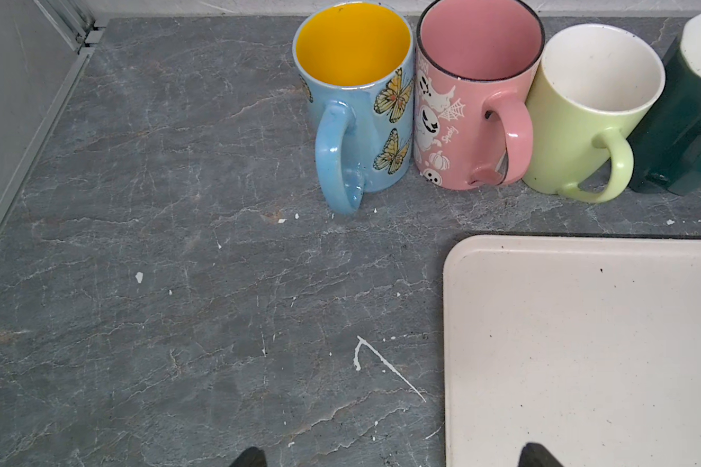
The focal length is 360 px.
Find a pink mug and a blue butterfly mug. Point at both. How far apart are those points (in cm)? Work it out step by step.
Pink mug: at (478, 28), depth ≈ 27.2 cm
Blue butterfly mug: at (355, 39), depth ≈ 27.9 cm
Offset across the image ≈ 9.5 cm
Depth offset = 27.9 − 27.2 = 0.7 cm
Distance = √(offset across the image² + depth offset²) = √(9.5² + 0.7²) = 9.5 cm
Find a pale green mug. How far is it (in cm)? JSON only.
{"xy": [599, 83], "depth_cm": 28.3}
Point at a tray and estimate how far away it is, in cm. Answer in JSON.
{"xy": [630, 352], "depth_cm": 27.1}
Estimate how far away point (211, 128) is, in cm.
37.4
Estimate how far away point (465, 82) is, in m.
0.229
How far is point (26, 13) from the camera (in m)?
0.418
